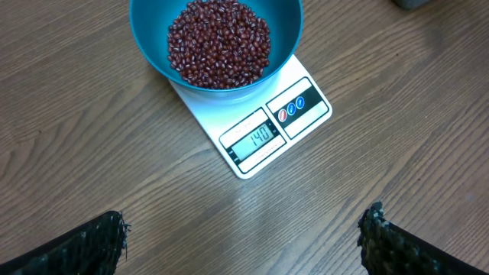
does the gripper's pointing line pass within 2.3 cm of the white scale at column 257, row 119
1: Yes 2: No
2: No
aim check on the display, tolerance 3 cm
1: Yes 2: No
2: No
For alignment with the blue bowl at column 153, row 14, is a left correction of the hand required?
1: Yes 2: No
1: Yes
